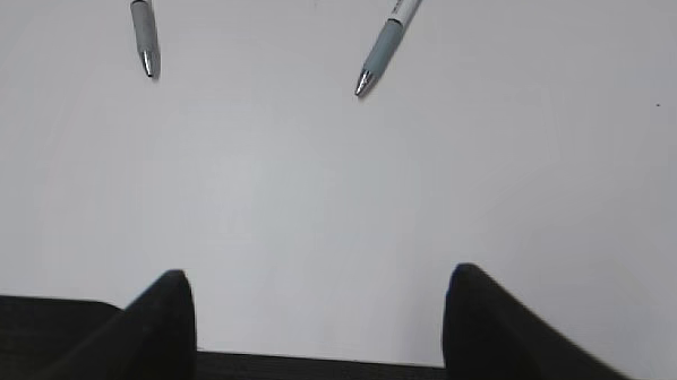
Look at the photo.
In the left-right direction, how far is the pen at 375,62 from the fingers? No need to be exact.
About 4cm right, I think.
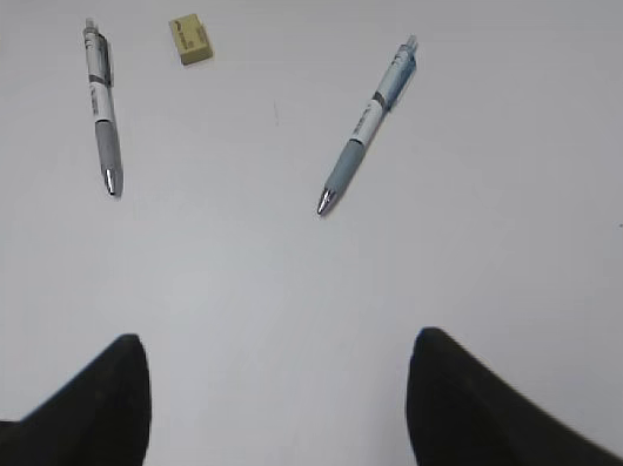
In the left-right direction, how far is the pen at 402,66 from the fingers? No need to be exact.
About 9cm right, I think.
